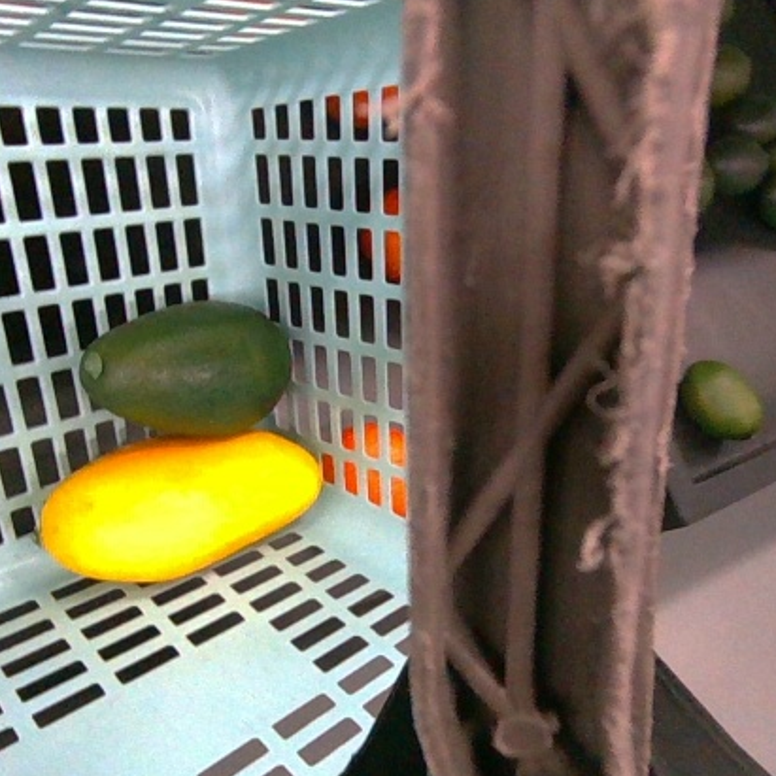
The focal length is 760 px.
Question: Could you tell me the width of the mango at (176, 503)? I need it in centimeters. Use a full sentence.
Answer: Edge to edge, the mango at (176, 503) spans 5.5 cm.

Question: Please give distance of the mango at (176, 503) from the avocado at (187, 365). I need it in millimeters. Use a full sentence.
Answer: The distance from the mango at (176, 503) to the avocado at (187, 365) is 54 mm.

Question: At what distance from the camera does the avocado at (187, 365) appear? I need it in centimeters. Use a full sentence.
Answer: The depth of the avocado at (187, 365) is 29.4 cm.

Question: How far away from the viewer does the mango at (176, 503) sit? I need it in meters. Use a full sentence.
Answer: Relative to the camera, the mango at (176, 503) sits at a depth of 0.294 m.

